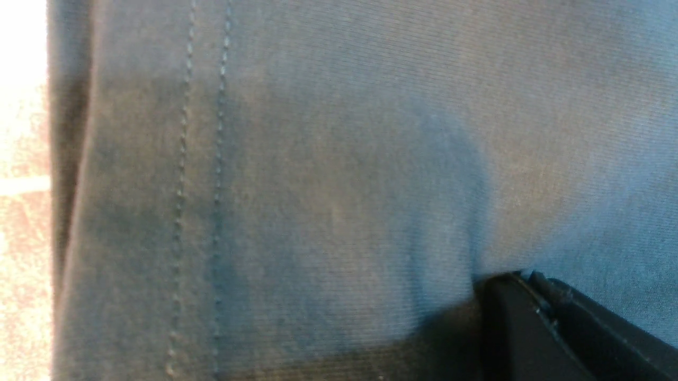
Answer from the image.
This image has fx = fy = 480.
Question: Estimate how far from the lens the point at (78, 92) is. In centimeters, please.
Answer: Maybe 8.7 centimeters.

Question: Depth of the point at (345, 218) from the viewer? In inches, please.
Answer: Approximately 3.9 inches.

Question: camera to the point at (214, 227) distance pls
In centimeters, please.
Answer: 9.2 centimeters, roughly.

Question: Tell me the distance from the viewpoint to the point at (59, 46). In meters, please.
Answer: 0.084 meters from the camera.

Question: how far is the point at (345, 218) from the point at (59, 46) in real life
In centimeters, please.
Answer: Roughly 6.0 centimeters in a straight line.

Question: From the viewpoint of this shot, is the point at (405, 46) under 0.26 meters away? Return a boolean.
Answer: True

